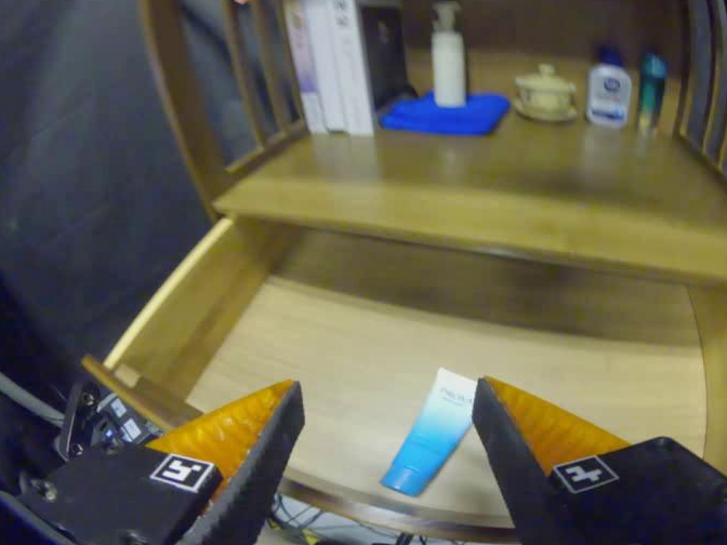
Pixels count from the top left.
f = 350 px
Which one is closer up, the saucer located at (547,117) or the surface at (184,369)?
the surface at (184,369)
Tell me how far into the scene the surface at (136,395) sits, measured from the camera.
about 20.5 cm
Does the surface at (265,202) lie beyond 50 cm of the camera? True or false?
false
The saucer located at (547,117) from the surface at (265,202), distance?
about 36.6 cm
